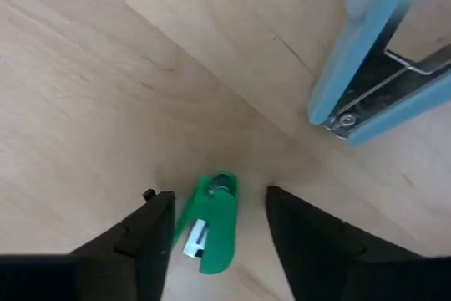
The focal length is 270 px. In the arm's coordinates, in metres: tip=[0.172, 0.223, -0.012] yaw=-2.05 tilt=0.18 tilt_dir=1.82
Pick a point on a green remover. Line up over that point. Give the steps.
Green remover: pixel (210, 225)
Spot straight below the gripper: (220, 197)
Error right in the picture: about -0.003 m
Error up in the picture: about -0.006 m
Picture right, in the arm's axes = (cos(yaw), sin(yaw)) = (cos(-2.05), sin(-2.05)) = (-0.461, -0.887)
Picture up, in the arm's axes = (-sin(yaw), cos(yaw)) = (0.887, -0.461)
Move = error right * picture right + error up * picture up = -0.003 * (-0.461, -0.887) + (-0.006) * (0.887, -0.461) = (-0.004, 0.005) m
New position = tip + move = (0.172, 0.223) + (-0.004, 0.005) = (0.168, 0.228) m
Length of the move = sqrt((-0.004)^2 + 0.005^2) = 0.006 m
Lined up already (within 0.02 m)? 0.006 < 0.02, so yes
